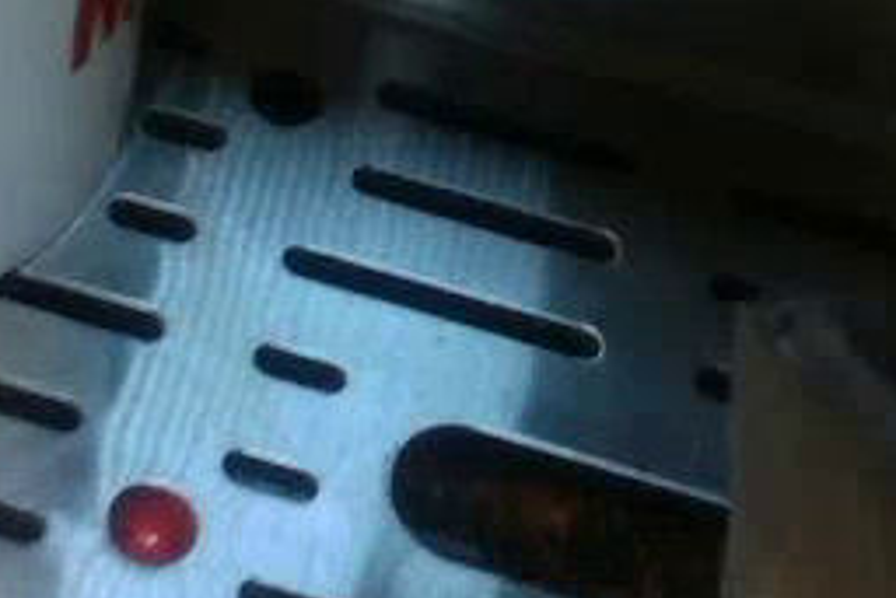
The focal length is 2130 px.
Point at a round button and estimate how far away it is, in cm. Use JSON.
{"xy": [148, 522], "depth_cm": 25.3}
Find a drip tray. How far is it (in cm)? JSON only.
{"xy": [320, 473], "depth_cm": 26.0}
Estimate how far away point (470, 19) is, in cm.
30.2
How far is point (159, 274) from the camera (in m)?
0.275
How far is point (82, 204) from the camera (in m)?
0.278
